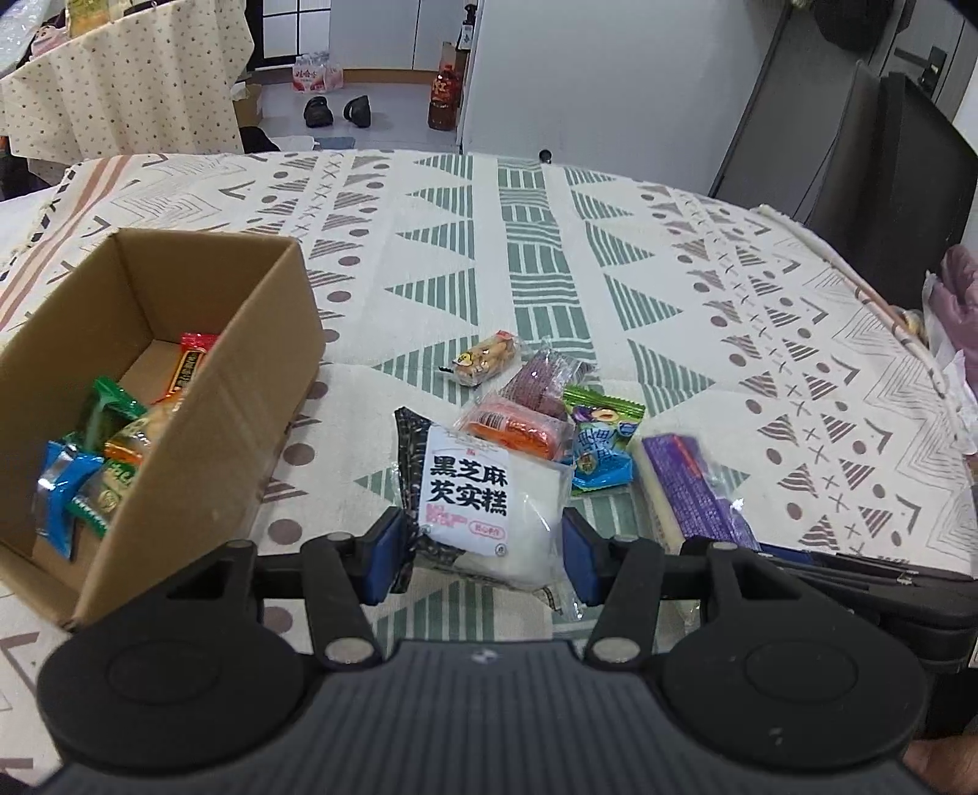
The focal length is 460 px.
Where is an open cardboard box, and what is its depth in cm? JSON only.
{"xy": [184, 441], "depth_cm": 13.6}
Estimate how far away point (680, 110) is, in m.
1.193
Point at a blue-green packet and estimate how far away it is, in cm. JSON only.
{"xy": [599, 447], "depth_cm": 24.1}
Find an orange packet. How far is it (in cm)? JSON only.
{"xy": [514, 425], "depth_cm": 24.9}
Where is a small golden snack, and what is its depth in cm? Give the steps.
Location: (486, 358)
Edges: (476, 344), (495, 375)
Size in the image = √((495 - 476)² + (375 - 344)²) = 36 px
Physical size ≈ 2.4 cm
Depth = focal length · physical size / size in the image = 460 · 2.4 / 36 = 30.7 cm
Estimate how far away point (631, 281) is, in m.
0.386
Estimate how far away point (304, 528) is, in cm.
21.3
